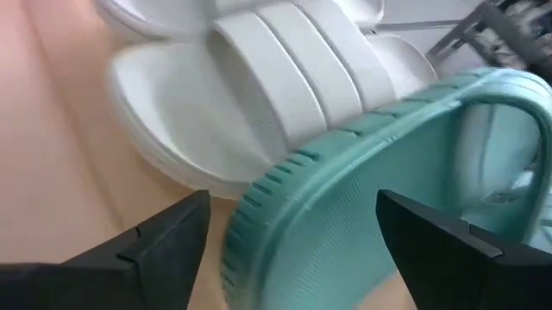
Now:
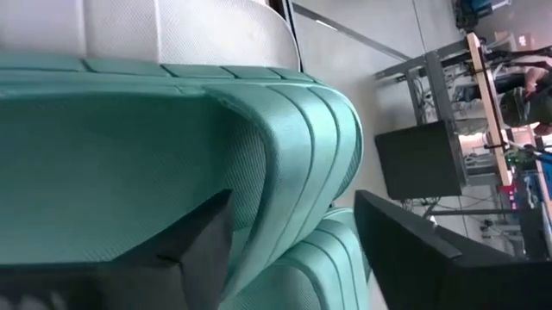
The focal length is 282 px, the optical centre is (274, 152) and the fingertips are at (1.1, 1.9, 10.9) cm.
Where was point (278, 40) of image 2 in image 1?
[404, 56]
